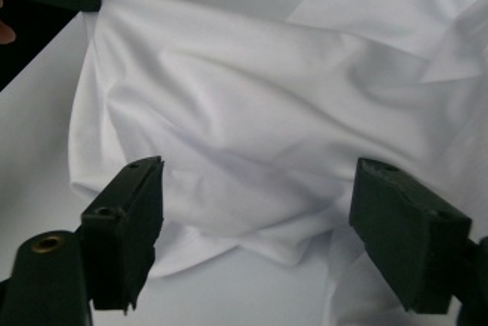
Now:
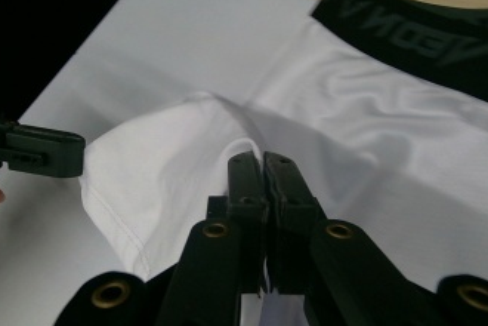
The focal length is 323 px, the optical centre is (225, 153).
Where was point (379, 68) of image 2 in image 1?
out of view
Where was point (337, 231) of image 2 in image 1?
on the gripper
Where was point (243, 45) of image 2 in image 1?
out of view
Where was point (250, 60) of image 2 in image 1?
out of view
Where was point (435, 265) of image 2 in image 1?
out of view
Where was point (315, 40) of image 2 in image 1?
out of view
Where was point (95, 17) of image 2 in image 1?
out of view
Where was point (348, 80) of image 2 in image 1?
out of view
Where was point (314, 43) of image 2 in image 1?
out of view
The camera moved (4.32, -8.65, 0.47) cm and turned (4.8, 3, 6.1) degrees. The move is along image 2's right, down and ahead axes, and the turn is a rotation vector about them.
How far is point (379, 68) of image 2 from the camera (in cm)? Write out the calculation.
In image 1: out of view, so can't triangulate
Depth by eye ≈ 18.0 cm
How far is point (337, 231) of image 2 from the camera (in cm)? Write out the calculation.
In image 1: it moves with the camera, so can't triangulate
Depth by eye ≈ 7.0 cm
